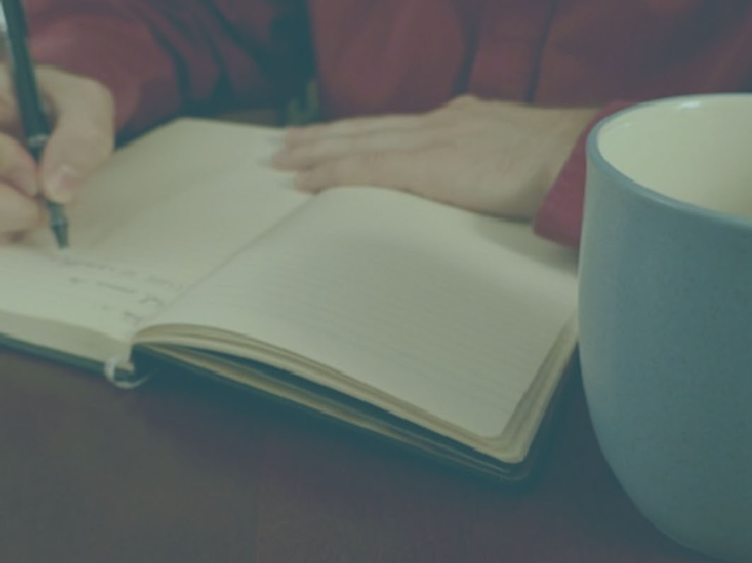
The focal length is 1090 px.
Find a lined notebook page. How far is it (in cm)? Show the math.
Position in the image: (398, 300)
Edges: (157, 315), (566, 322)
Span in pixels = sqrt((566 - 157)^2 + (322 - 315)^2) = 409 px
Real span ≈ 13.5 cm
Depth = focal length * real span / span in pixels = 1090 * 13.5 / 409 = 36.0 cm
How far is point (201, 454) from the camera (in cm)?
32.8
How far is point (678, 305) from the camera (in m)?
0.26
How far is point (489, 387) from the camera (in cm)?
32.7
